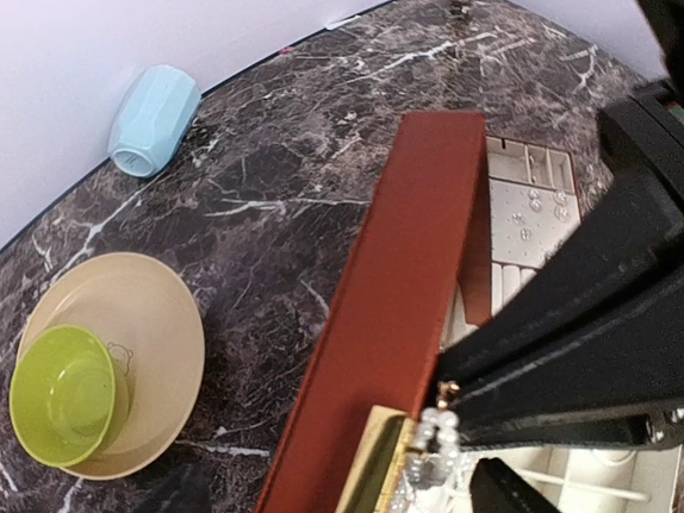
**Identify the one closer to the camera: point column 308, row 448 or point column 229, row 462.
Options: point column 229, row 462 | point column 308, row 448**
point column 308, row 448

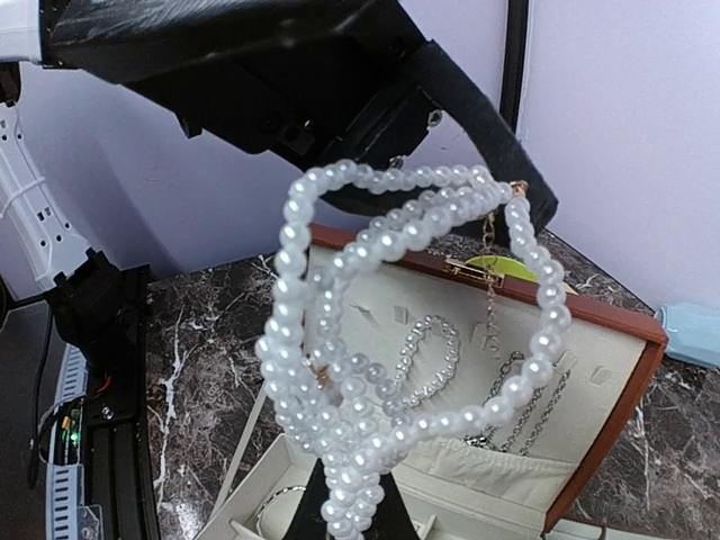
**Identify the one closer to the camera: point column 28, row 179 or point column 335, row 64.
Options: point column 28, row 179 | point column 335, row 64**
point column 335, row 64

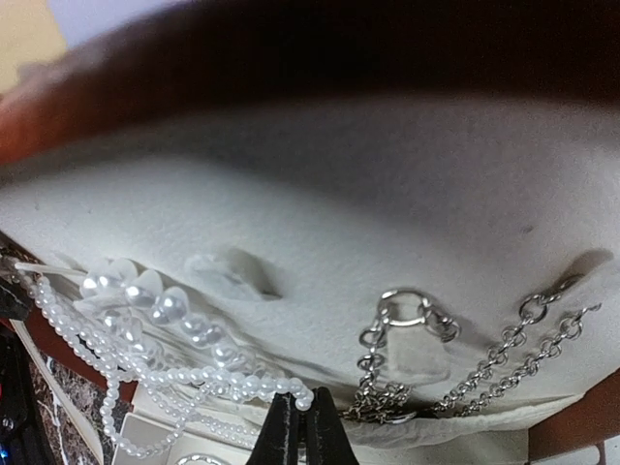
**Identify the one closer to the camera: point column 165, row 284 or point column 283, row 383.
Options: point column 165, row 284 | point column 283, row 383**
point column 165, row 284

